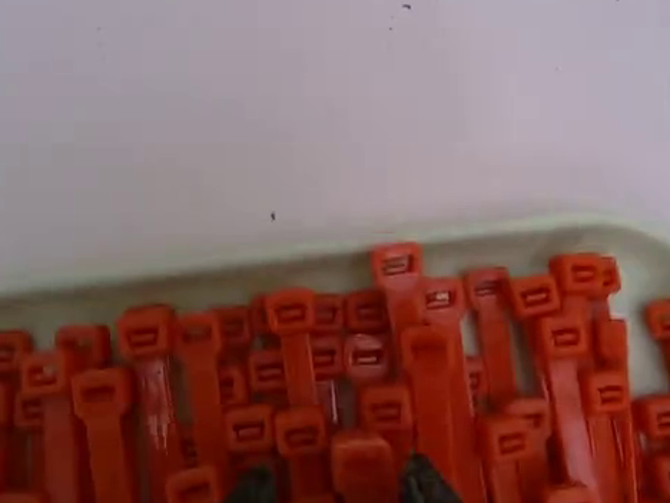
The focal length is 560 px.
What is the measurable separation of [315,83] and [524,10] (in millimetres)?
58

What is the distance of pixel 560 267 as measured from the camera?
0.376ft

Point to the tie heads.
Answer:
(284,311)

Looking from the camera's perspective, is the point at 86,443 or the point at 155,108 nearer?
the point at 86,443

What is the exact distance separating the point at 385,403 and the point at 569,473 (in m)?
0.04

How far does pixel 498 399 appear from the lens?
0.364 ft

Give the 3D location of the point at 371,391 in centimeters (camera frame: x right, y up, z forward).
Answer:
(0.7, -2.6, 10.2)

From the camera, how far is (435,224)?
12.9 centimetres

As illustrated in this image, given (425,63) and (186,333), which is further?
(425,63)

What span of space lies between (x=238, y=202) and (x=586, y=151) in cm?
8.5

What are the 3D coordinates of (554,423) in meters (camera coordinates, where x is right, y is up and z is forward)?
(0.044, -0.034, 0.109)

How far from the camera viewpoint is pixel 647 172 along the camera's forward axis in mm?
137

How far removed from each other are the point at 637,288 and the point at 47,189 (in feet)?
0.43

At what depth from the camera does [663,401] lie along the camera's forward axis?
0.374 feet

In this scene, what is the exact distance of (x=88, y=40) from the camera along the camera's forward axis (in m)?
0.13

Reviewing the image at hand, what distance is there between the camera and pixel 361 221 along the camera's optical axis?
0.420 feet

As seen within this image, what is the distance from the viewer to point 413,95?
0.14 m
